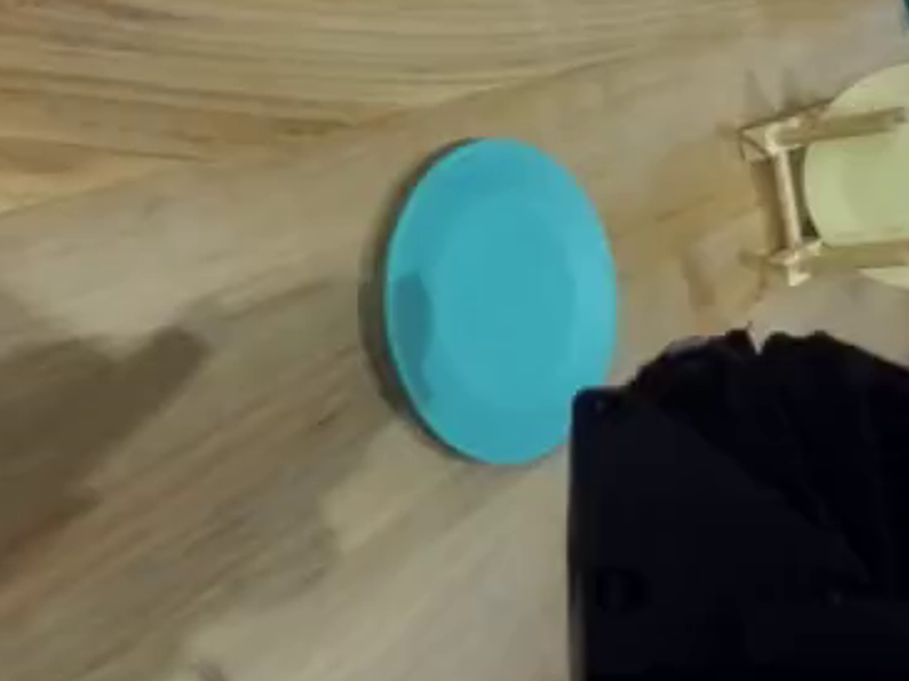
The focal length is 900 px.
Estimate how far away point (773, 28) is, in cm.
49.1
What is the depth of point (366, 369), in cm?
28.3
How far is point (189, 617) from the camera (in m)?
0.238
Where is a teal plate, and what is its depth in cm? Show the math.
Location: (497, 299)
Edges: (489, 137), (489, 463)
Apparent size = 463 − 137 = 326 px
Physical size ≈ 11.3 cm
Depth = focal length × physical size / apparent size = 900 × 11.3 / 326 = 31.2 cm
